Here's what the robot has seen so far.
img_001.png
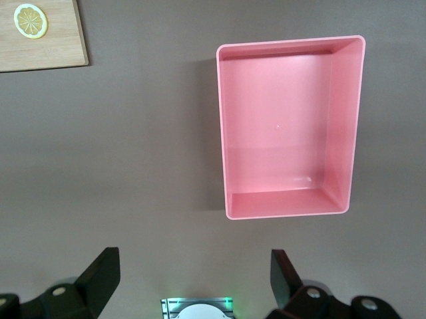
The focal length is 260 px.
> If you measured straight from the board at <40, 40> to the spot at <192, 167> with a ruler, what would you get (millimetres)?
Roughly 391 millimeters in a straight line.
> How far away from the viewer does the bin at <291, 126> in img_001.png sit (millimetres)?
The bin at <291, 126> in img_001.png sits about 553 millimeters away.
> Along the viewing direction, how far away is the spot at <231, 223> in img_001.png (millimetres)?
Estimated at 628 millimeters.
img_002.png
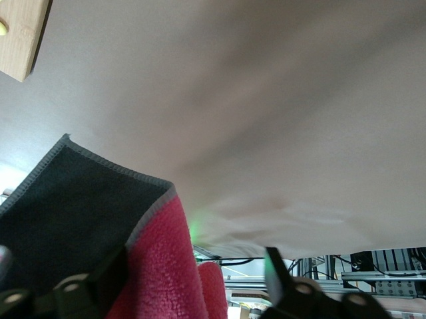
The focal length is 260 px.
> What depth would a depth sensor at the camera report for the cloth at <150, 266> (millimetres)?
Roughly 144 millimeters from the viewpoint.
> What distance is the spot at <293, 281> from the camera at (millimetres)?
The spot at <293, 281> sits about 113 millimeters away.
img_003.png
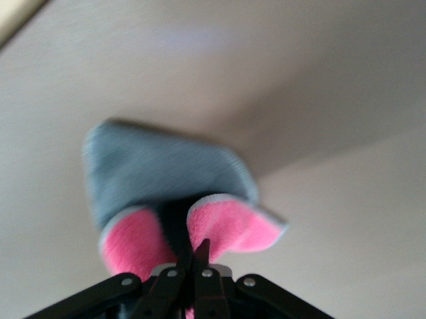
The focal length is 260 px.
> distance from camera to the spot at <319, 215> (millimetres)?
The depth is 239 millimeters.
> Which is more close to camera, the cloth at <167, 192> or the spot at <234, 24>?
The spot at <234, 24> is the nearer one.
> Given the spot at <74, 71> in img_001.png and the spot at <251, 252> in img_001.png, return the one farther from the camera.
The spot at <251, 252> in img_001.png is further.
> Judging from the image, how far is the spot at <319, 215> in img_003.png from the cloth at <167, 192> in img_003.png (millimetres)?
I get 144 millimeters.
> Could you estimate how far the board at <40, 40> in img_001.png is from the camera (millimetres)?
The camera is 493 millimeters from the board at <40, 40> in img_001.png.
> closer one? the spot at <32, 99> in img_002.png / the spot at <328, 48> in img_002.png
Should be the spot at <328, 48> in img_002.png.
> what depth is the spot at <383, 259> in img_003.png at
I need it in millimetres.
It's 282 millimeters away.
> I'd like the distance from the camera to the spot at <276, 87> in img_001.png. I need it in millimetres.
Roughly 528 millimeters from the viewpoint.
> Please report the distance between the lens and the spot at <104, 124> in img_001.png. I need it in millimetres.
Approximately 556 millimeters.
